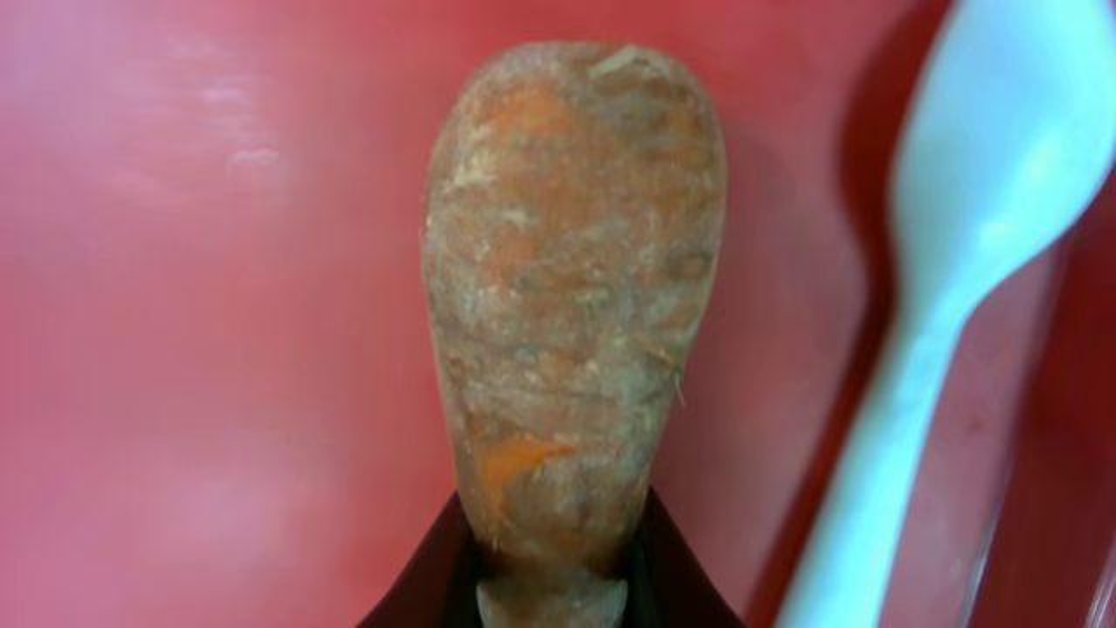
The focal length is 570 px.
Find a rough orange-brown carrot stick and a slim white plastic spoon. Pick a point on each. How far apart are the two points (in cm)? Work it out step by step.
Rough orange-brown carrot stick: at (571, 241), depth ≈ 6.0 cm
Slim white plastic spoon: at (1008, 133), depth ≈ 8.5 cm
Difference across the image ≈ 7.0 cm
Depth difference = 8.5 − 6.0 = 2.5 cm
Distance = √(difference across the image² + depth difference²) = √(7.0² + 2.5²) = 7.4 cm
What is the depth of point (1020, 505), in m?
0.108
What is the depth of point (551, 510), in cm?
7.0
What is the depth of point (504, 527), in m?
0.072
